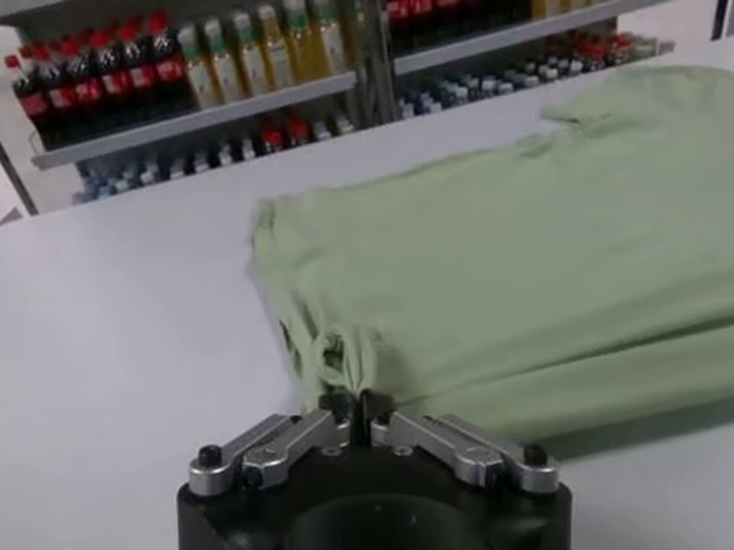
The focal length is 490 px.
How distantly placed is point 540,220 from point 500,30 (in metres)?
1.18

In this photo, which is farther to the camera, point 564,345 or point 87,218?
point 87,218

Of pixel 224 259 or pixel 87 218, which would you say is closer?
pixel 224 259

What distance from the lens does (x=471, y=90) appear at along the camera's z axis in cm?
147.9

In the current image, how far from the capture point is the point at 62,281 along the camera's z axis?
0.43 metres

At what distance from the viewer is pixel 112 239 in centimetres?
48.4

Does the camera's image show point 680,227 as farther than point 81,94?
No

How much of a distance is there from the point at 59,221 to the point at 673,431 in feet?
1.99

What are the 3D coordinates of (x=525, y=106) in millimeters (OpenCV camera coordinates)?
(185, -198, 593)

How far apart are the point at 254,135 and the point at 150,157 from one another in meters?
0.33

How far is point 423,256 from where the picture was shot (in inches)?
14.43

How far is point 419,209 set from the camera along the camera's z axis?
42.1 centimetres

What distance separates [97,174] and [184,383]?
145.0 cm

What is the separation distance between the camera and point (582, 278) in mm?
321

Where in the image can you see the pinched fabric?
(341, 359)

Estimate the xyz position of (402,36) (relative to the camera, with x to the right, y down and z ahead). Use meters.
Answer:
(0.095, -0.651, 1.354)

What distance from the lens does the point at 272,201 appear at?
47.7 cm

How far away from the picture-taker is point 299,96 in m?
1.32
